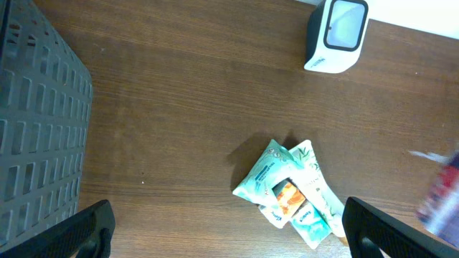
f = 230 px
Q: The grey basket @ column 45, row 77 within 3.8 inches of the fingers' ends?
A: nope
